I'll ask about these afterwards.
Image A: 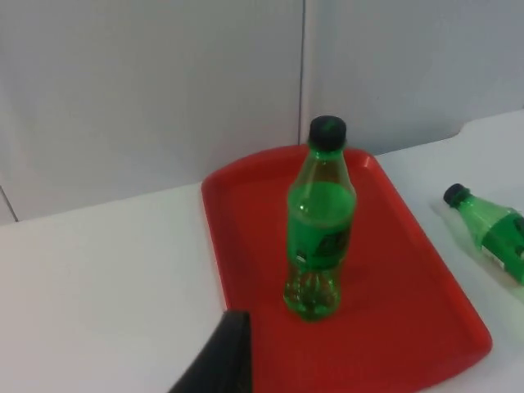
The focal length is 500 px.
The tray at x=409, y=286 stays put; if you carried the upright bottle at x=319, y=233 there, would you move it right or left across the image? Right.
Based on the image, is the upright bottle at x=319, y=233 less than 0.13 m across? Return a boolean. True
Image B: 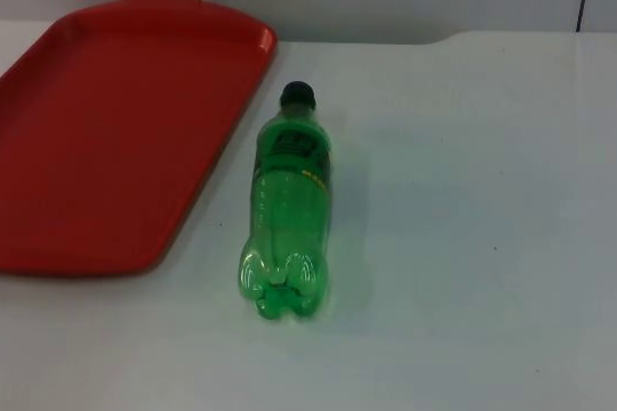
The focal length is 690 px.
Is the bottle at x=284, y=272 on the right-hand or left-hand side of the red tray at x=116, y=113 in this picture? Right.
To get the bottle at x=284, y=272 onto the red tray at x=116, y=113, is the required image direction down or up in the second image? Up.
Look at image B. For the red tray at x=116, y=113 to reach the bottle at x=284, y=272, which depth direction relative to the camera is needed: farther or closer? Closer.
